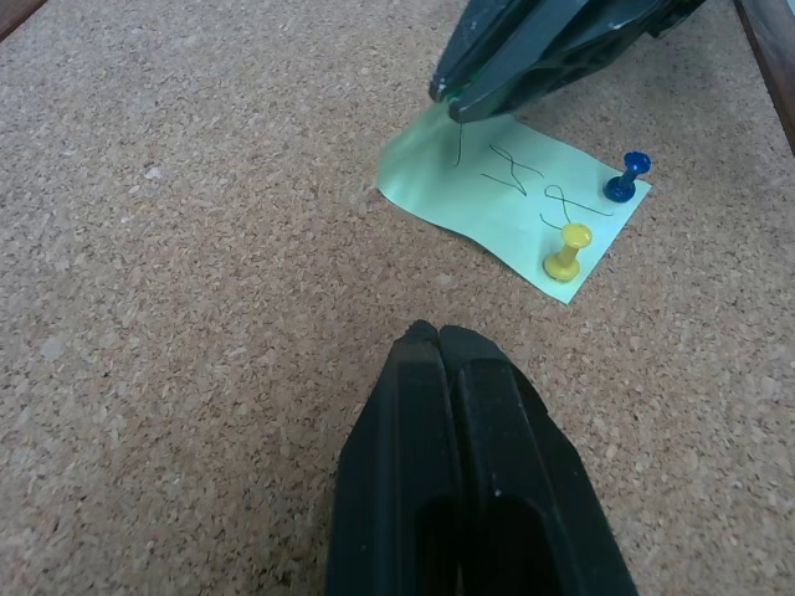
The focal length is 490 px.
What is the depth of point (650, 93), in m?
0.16
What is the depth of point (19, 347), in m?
0.11
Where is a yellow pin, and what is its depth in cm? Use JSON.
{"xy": [567, 246], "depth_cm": 11.1}
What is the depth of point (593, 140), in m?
0.15
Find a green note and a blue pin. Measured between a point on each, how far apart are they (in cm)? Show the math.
Green note: at (507, 188), depth ≈ 13.5 cm
Blue pin: at (627, 175), depth ≈ 12.5 cm
Offset in the image plane ≈ 2.9 cm
Depth offset = 13.5 - 12.5 = 1.0 cm
Distance = √(offset in the image plane² + depth offset²) = √(2.9² + 1.0²) = 3.1 cm
